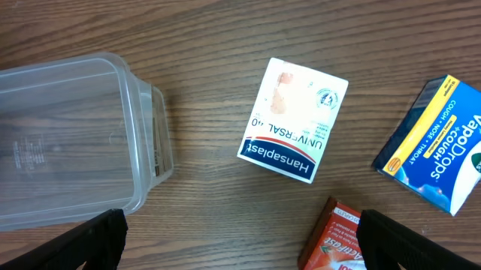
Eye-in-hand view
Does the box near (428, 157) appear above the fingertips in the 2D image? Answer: yes
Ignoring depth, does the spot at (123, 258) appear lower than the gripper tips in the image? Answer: yes
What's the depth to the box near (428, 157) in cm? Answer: 23.3
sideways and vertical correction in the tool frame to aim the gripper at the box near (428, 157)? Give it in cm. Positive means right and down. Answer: [+18.3, +4.7]
